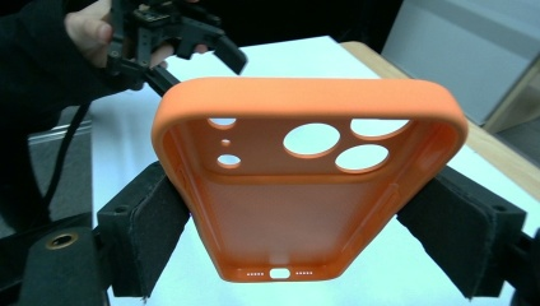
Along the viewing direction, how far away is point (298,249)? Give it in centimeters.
14.8 centimeters
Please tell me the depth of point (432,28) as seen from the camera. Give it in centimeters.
141.8 centimeters
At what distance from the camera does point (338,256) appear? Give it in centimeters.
16.2 centimeters
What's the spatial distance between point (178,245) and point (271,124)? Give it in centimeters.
25.1 centimeters
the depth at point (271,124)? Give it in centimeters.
6.6 centimeters
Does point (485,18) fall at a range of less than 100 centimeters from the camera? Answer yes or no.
no
